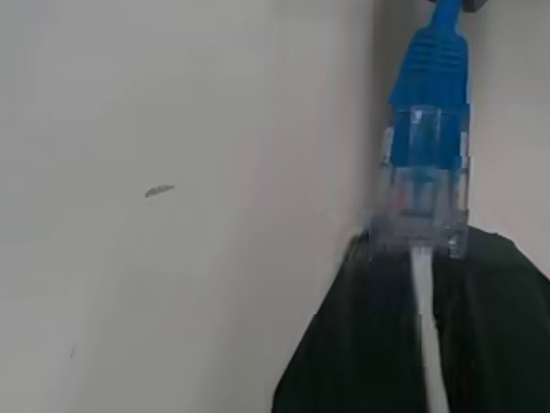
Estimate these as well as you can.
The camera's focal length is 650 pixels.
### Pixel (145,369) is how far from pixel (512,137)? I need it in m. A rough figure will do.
0.11

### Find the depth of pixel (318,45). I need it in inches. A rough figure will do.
8

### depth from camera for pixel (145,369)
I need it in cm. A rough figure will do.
15

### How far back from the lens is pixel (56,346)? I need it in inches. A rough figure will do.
6

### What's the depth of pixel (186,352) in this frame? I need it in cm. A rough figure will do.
15

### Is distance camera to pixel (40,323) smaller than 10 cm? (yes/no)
No.

